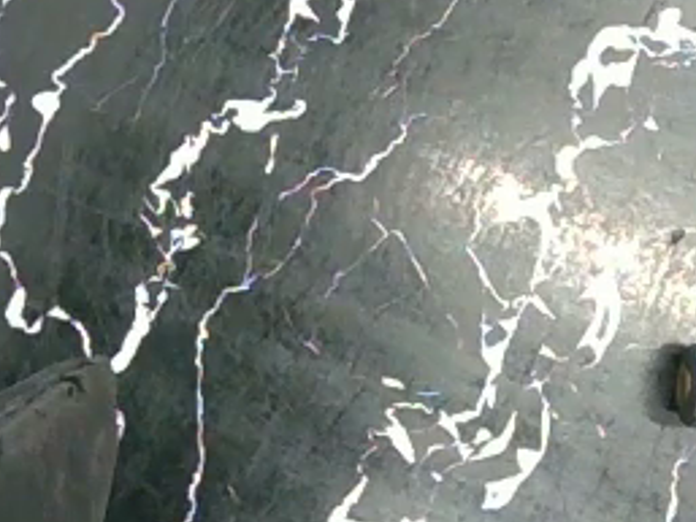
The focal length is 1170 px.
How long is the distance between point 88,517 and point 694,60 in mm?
260

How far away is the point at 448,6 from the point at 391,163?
4.9 centimetres

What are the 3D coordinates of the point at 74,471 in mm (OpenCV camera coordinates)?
(-31, 24, 140)

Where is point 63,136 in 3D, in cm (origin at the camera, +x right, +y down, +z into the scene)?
(-7.8, -3.5, 33.6)

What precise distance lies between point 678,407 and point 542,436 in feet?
0.133

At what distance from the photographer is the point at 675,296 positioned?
13.46 inches

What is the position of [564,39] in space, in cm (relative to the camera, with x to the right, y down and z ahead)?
(6.5, -6.6, 34.3)

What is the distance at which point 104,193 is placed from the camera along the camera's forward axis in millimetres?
336

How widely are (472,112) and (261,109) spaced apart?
0.200ft

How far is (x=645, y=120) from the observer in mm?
344

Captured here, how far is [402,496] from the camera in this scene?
336 mm

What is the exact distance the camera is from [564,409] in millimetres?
339

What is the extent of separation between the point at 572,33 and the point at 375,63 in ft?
0.196

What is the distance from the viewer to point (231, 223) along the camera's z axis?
1.107 ft

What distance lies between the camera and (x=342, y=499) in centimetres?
33.6

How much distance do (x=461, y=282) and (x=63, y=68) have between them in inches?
5.00

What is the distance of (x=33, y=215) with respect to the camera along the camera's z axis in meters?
0.335

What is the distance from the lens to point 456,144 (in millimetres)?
341
